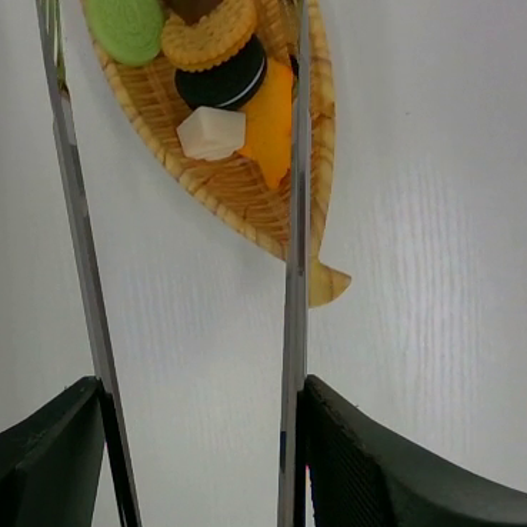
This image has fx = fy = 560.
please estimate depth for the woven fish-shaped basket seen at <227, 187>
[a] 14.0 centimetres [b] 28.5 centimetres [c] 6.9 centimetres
b
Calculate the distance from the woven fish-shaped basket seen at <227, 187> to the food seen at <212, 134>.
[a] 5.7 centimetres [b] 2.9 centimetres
b
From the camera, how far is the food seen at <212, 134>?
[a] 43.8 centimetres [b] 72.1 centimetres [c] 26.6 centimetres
c
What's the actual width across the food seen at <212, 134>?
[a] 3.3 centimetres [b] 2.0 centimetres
a
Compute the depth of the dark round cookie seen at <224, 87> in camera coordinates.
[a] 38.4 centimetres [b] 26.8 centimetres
b
